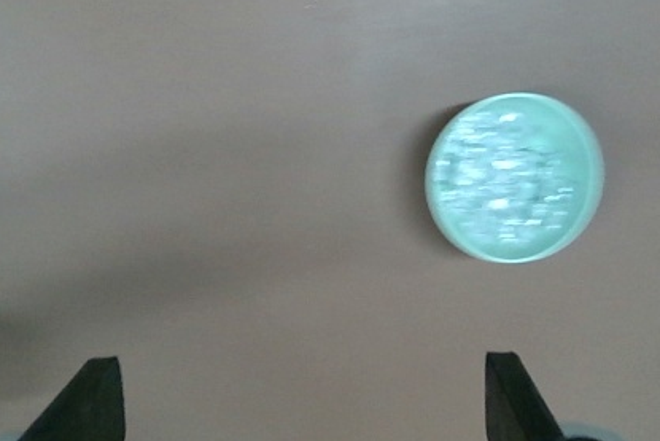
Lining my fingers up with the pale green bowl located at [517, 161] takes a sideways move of 6.2 inches to the right.
